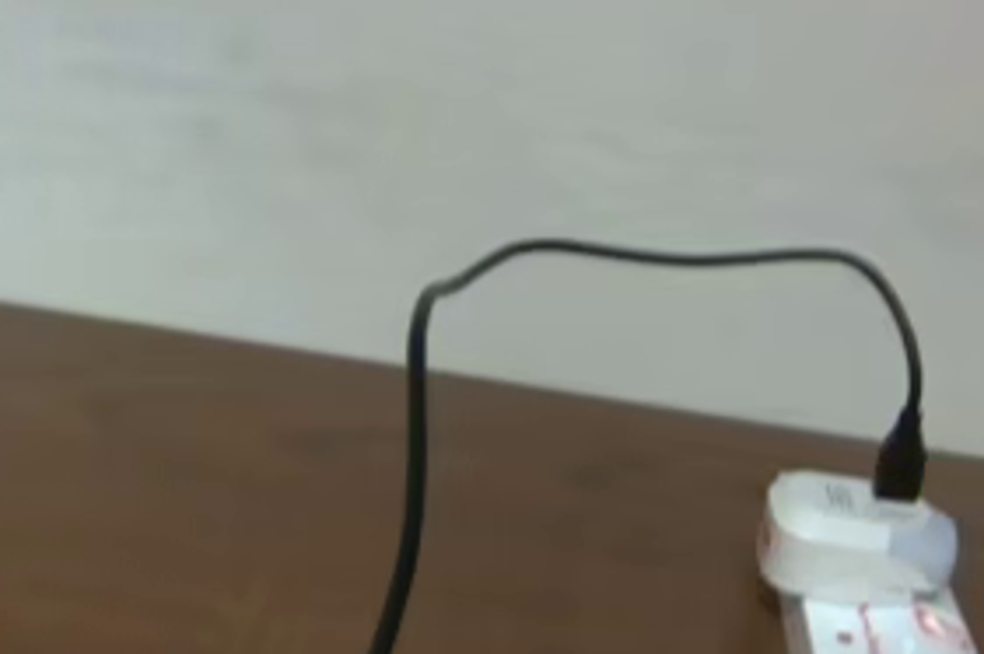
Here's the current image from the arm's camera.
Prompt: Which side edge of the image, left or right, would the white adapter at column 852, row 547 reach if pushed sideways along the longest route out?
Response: left

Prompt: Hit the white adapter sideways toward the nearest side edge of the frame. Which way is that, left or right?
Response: right

